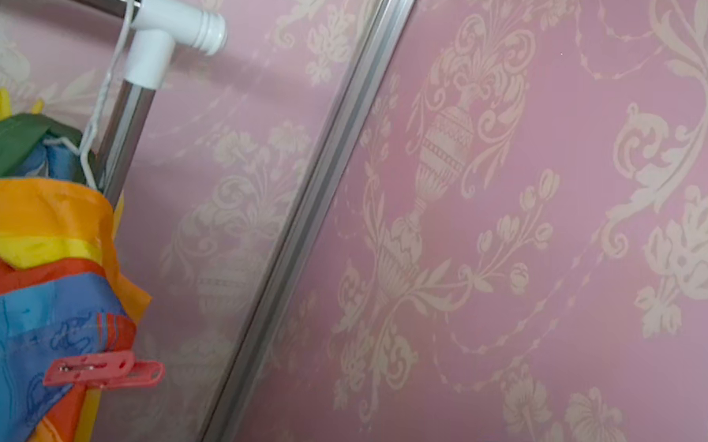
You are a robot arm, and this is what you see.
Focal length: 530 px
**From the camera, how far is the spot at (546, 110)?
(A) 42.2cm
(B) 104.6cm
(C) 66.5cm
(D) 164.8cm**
A

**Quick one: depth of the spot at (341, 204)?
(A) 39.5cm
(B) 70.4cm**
B

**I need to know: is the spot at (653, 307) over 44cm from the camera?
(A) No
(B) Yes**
A

